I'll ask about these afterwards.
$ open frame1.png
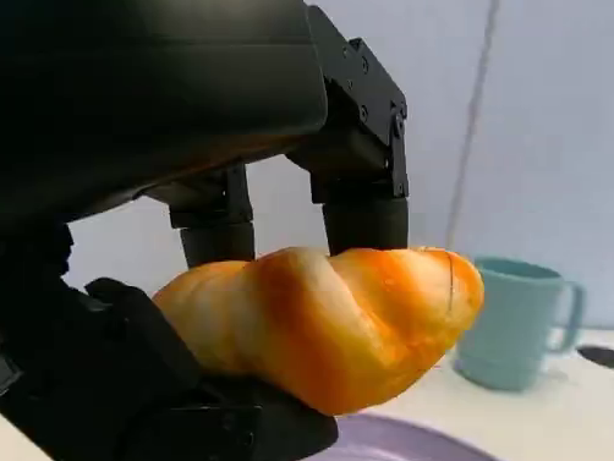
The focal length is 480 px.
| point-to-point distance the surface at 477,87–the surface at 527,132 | 0.070 m. |
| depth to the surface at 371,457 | 0.255 m. |
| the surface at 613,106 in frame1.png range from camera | 0.465 m. |
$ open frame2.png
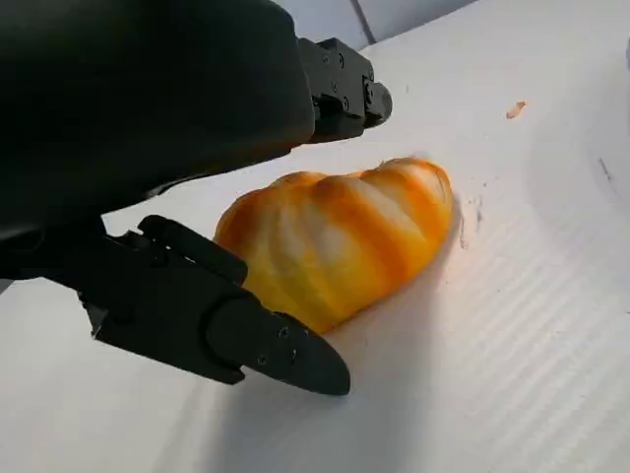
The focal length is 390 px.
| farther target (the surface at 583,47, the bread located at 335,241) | The surface at 583,47. |
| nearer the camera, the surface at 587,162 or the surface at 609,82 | The surface at 587,162. |
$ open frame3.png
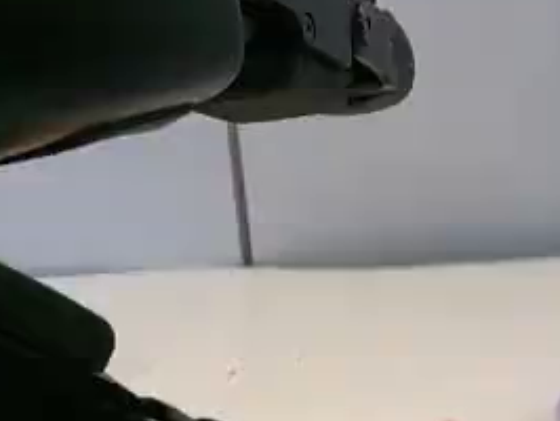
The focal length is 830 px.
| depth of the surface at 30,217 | 0.596 m. |
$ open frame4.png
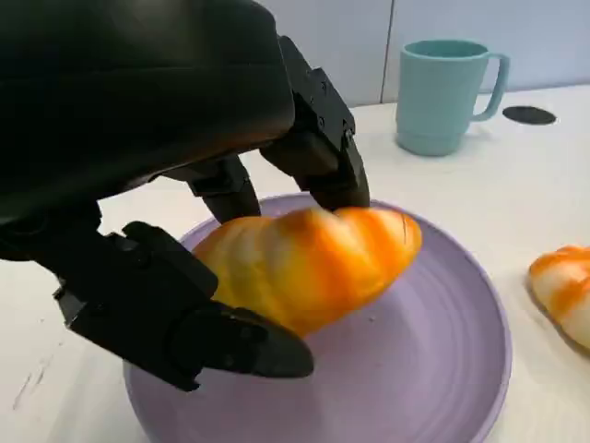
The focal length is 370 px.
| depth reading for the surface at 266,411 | 0.168 m. |
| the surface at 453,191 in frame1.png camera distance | 0.482 m. |
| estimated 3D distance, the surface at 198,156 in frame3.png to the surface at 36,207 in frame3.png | 0.126 m. |
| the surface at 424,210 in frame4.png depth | 0.289 m. |
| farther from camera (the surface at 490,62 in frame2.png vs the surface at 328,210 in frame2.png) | The surface at 490,62 in frame2.png. |
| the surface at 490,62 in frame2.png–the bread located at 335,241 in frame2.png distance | 0.196 m. |
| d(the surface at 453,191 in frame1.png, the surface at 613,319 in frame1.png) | 0.258 m. |
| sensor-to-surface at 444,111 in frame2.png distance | 0.226 m. |
